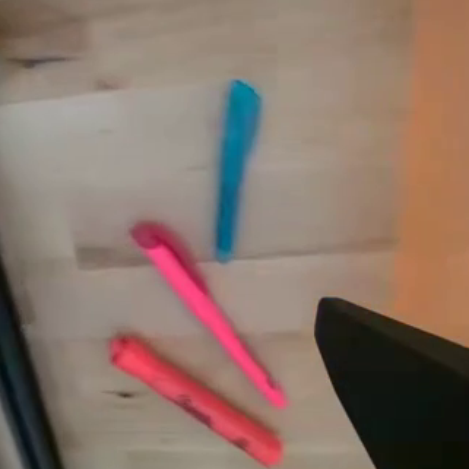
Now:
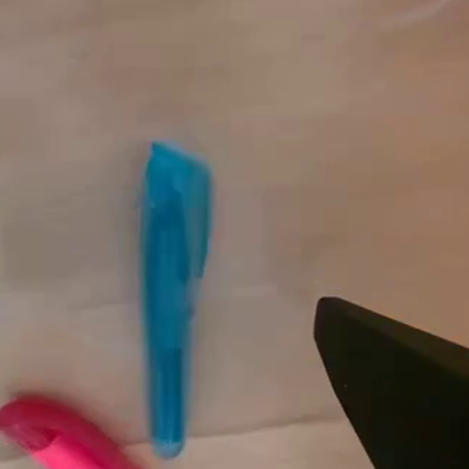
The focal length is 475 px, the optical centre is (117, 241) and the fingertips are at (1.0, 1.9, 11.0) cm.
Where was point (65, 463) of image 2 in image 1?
[165, 261]
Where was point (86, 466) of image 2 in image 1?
[177, 266]
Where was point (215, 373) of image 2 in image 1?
[252, 215]
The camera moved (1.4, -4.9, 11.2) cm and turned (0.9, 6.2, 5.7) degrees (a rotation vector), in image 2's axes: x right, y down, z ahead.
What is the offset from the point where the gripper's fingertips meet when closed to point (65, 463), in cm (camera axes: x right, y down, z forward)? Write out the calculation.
Same point in image 1: (165, 261)
Lens distortion: small
Corrected for the turn = (165, 261) rotated by (-0.9, -6.2, -5.7) degrees = (116, 266)
Shift in y = 266 - 463 = -197 px
Pixels from centre = 266 - 241 = 25 px
Depth = (focal length * move down - pixels from centre * move ahead) / shift = (475 * (-4.9) - 25 * 11.2) / (-197) = (-2327.5 - 280) / (-197) = -2607.5 / (-197) = 13.2 cm
Right of the camera = (x - centre x) * depth / focal length = (65 - 117) * 13.2 / 475 = -1.4 cm
Down from the camera = (y - centre y) * depth / focal length = (463 - 241) * 13.2 / 475 = 6.2 cm
Offset = (right, down, depth) - fingertips = (-1.4, 6.2, 13.2) - (1.0, 1.9, 11.0) = (-2.4, 4.3, 2.2) cm
Is that point where the fingertips would close? no
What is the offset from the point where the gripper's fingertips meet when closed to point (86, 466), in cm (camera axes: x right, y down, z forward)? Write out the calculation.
Same point in image 1: (177, 266)
Lens distortion: small
Corrected for the turn = (177, 266) rotated by (-0.9, -6.2, -5.7) degrees = (128, 270)
Shift in y = 270 - 466 = -196 px
Pixels from centre = 270 - 241 = 29 px
Depth = (focal length * move down - pixels from centre * move ahead) / shift = (475 * (-4.9) - 29 * 11.2) / (-196) = (-2327.5 - 324.8) / (-196) = -2652.3 / (-196) = 13.5 cm
Right of the camera = (x - centre x) * depth / focal length = (86 - 117) * 13.5 / 475 = -0.9 cm
Down from the camera = (y - centre y) * depth / focal length = (466 - 241) * 13.5 / 475 = 6.4 cm
Offset = (right, down, depth) - fingertips = (-0.9, 6.4, 13.5) - (1.0, 1.9, 11.0) = (-1.9, 4.5, 2.5) cm
Is that point where the fingertips would close? no
